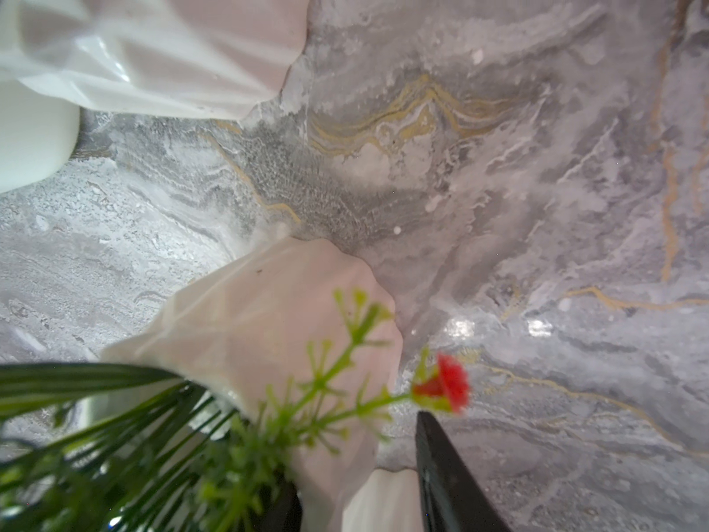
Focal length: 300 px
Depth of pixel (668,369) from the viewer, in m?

I'd say 0.111 m.

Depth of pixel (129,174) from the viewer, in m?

I'd say 0.162 m.

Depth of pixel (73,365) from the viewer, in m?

I'd say 0.062 m.

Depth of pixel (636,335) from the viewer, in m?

I'd say 0.111 m.

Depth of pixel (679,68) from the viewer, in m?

I'd say 0.085 m.

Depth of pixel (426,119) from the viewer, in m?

I'd say 0.110 m.

